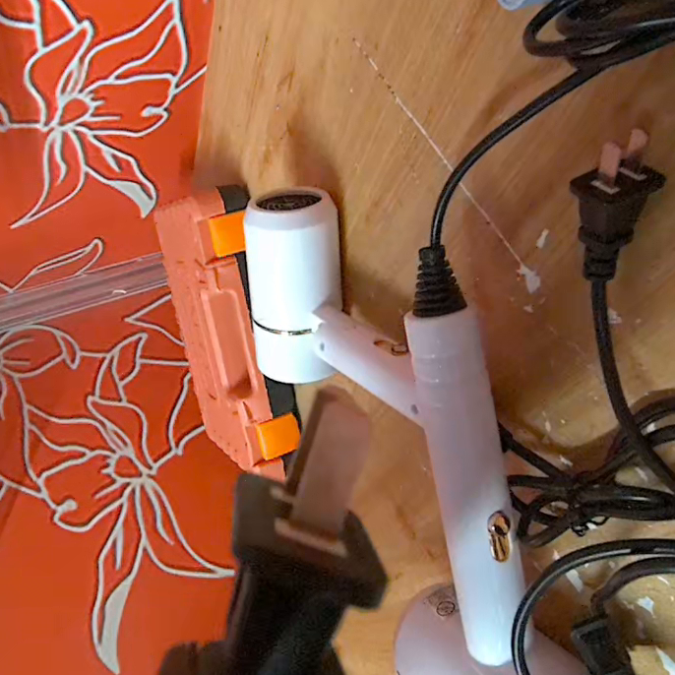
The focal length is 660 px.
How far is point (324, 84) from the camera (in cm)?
43.5
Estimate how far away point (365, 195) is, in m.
0.424
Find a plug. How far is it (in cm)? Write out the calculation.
Position in the image: (611, 191)
Edges: (570, 181), (638, 218)
Span in pixels = √((638 − 570)² + (218 − 181)²) = 77 px
True span ≈ 2.6 cm
Depth = focal length × true span / span in pixels = 660 × 2.6 / 77 = 22.3 cm
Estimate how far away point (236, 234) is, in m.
0.605
